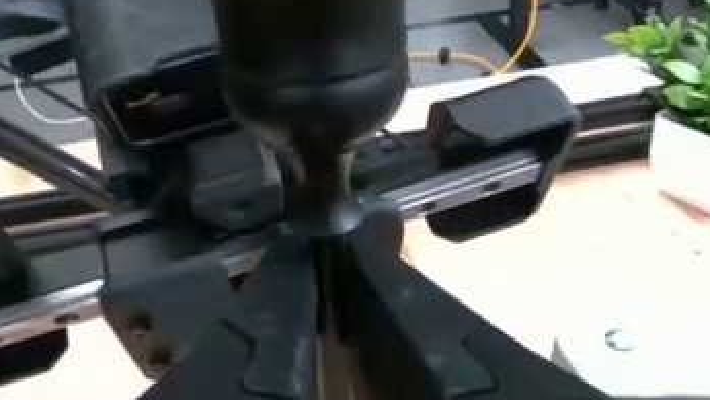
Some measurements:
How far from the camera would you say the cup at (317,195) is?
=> The cup at (317,195) sits 10.0 cm from the camera.
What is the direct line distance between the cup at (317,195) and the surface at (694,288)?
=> In the real scene, the cup at (317,195) and the surface at (694,288) are separated by 43.4 cm, point to point.
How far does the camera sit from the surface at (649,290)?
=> In this image, the depth of the surface at (649,290) is roughly 46.6 cm.
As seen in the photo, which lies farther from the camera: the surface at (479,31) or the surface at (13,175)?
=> Of the surface at (479,31) and the surface at (13,175), the one with the larger depth is the surface at (479,31).
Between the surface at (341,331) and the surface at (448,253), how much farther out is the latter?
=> Compared with the surface at (341,331), the surface at (448,253) is farther from the lens by 40.4 cm.
